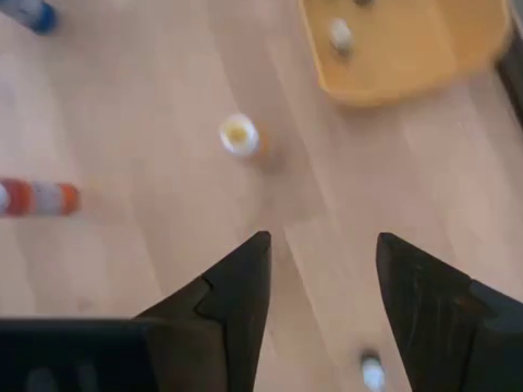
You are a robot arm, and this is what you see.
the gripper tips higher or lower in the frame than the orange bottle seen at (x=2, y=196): Lower.
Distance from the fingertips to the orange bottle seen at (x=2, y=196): 30.6 centimetres.
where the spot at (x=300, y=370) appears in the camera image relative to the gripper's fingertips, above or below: Below.
